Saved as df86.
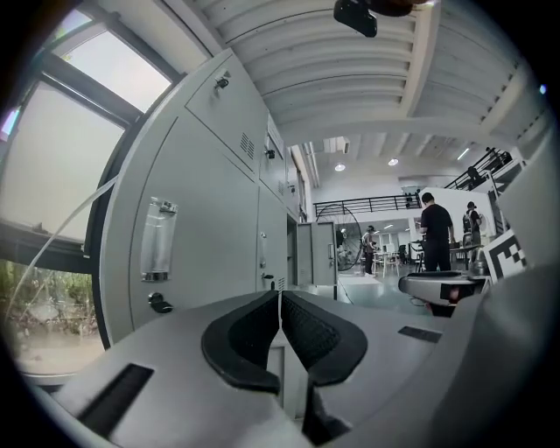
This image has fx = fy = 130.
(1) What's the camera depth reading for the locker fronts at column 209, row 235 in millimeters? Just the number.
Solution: 219
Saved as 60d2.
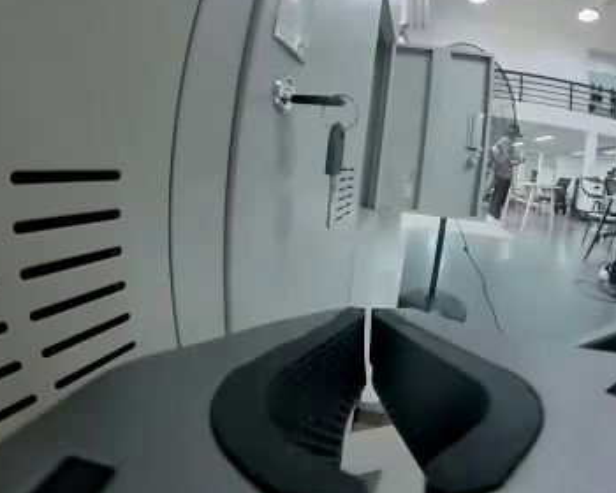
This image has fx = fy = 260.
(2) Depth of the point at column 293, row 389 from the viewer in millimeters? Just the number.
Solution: 72
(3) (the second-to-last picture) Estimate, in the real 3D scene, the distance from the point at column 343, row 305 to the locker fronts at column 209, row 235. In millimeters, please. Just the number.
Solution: 225
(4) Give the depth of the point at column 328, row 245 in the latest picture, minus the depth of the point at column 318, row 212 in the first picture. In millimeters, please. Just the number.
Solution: -5979
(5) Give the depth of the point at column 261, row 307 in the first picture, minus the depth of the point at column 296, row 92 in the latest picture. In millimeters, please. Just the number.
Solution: -65
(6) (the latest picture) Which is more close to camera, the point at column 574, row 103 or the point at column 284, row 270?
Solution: point at column 284, row 270
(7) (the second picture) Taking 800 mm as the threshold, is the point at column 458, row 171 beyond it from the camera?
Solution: no
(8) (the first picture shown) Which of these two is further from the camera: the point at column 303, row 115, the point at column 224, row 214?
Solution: point at column 303, row 115
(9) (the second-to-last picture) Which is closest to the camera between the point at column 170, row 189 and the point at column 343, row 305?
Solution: point at column 343, row 305
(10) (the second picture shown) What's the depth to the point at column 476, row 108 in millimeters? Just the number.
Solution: 474
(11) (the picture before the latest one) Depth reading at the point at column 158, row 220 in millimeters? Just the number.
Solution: 136
